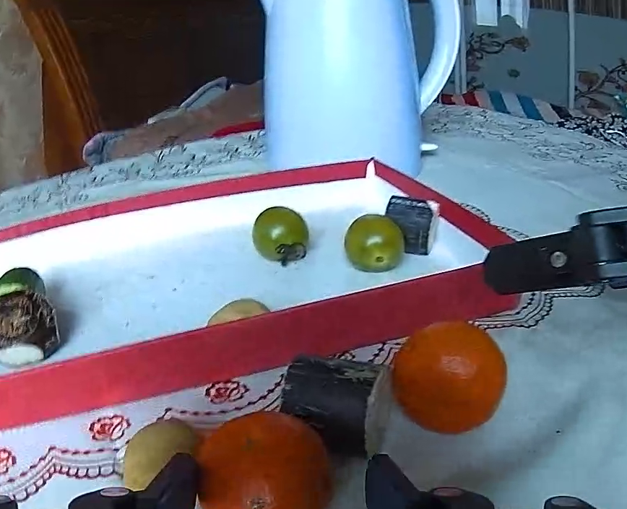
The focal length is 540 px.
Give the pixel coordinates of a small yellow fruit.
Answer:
(157,447)

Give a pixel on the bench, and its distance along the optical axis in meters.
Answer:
(612, 377), 0.217 meters

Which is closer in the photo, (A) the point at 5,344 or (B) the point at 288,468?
(B) the point at 288,468

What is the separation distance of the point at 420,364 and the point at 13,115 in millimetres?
1237

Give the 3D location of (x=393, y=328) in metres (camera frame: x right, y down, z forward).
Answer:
(0.038, 0.035, 0.252)

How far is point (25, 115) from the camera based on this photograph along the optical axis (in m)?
1.147

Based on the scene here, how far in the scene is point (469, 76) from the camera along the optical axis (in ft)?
11.326

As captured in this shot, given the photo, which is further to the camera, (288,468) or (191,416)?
(191,416)

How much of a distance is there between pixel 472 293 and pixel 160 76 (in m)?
1.407

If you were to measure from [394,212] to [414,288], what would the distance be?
0.096m

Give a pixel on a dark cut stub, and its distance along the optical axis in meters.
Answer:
(339, 402), 0.179 meters

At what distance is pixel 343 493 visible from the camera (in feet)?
0.557

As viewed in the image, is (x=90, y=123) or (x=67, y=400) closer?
(x=67, y=400)

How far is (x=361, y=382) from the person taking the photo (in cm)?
18.1

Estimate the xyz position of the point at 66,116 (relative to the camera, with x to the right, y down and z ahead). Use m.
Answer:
(-0.566, -0.339, 1.146)

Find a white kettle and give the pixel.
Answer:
[344, 52]

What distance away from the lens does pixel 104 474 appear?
0.181 m

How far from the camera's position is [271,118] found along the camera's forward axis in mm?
498

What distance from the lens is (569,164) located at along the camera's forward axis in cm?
55.5

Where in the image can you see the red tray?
[171, 380]

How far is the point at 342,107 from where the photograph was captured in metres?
0.466

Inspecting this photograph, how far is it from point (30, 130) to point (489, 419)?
1.279 meters
